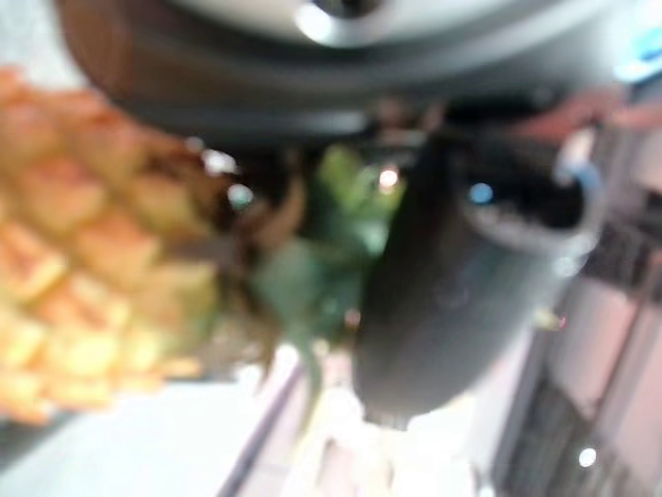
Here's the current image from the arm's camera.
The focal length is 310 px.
the surface at <295, 70> distance from lens = 4.7cm.
the surface at <22, 192> depth estimate = 7.1cm.
range the surface at <26, 134> to the surface at <330, 55> = 8.4cm.
the surface at <365, 151> range from camera = 7.1cm.
the surface at <330, 55> distance from lens = 4.5cm.
